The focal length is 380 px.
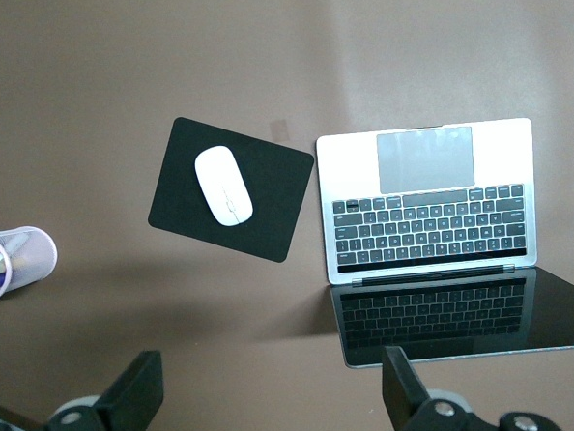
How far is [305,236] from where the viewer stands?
53.9 cm

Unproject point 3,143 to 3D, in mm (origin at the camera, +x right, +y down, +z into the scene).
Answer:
(-406, -103, 544)

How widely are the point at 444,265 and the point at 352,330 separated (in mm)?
203

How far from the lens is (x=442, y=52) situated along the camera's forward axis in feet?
1.679

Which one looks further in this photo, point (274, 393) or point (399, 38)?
point (274, 393)

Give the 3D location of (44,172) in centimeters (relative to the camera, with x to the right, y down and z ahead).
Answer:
(-34.8, -6.2, 54.5)

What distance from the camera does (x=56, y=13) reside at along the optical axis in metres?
0.527

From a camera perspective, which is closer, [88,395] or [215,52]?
[215,52]

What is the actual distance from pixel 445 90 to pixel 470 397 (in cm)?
45.3

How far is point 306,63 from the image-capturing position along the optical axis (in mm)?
520

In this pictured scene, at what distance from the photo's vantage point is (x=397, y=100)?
1.704ft

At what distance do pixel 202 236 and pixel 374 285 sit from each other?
0.255m

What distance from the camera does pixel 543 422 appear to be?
92mm

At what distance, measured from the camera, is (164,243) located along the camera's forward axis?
546 millimetres

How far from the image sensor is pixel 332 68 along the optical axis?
1.703 ft

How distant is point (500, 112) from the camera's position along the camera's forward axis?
1.690 ft

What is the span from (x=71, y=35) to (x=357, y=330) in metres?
0.548

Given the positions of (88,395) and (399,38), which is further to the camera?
(88,395)

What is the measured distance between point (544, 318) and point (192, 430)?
1.644 feet

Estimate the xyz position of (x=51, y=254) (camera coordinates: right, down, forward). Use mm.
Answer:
(-338, 56, 545)

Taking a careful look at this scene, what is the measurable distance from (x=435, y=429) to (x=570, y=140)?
1.899ft
